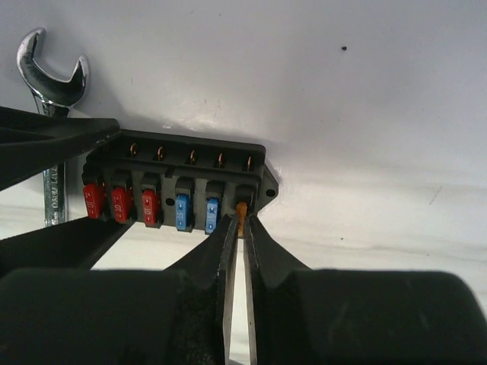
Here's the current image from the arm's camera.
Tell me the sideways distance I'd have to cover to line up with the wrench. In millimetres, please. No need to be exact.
Something like 94 millimetres left.
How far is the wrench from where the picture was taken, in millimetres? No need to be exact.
Approximately 156 millimetres.
